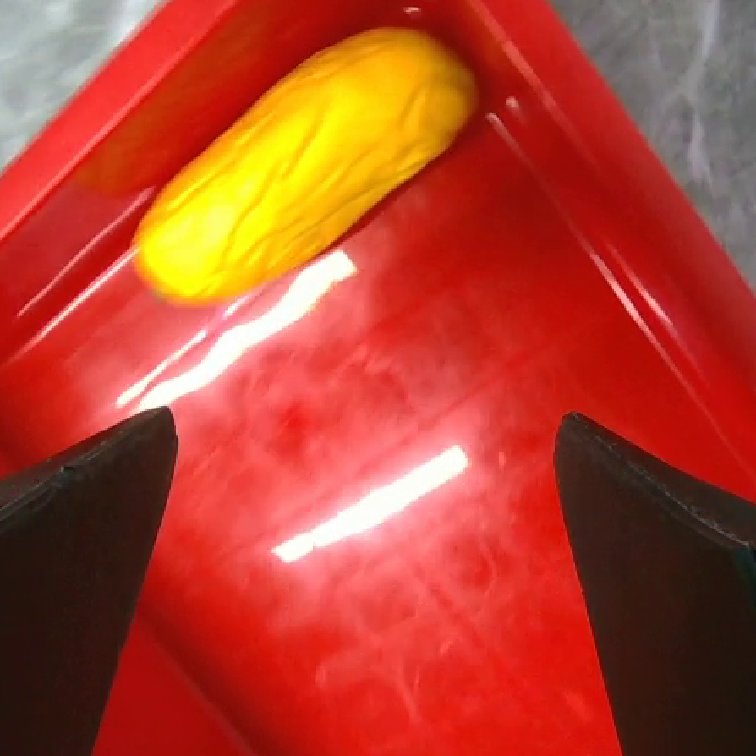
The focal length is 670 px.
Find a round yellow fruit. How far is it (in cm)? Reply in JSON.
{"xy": [376, 105], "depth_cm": 18.8}
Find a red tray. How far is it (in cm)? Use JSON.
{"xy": [361, 591], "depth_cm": 27.8}
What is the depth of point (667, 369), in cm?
23.5
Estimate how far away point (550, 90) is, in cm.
15.2
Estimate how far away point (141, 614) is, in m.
0.298
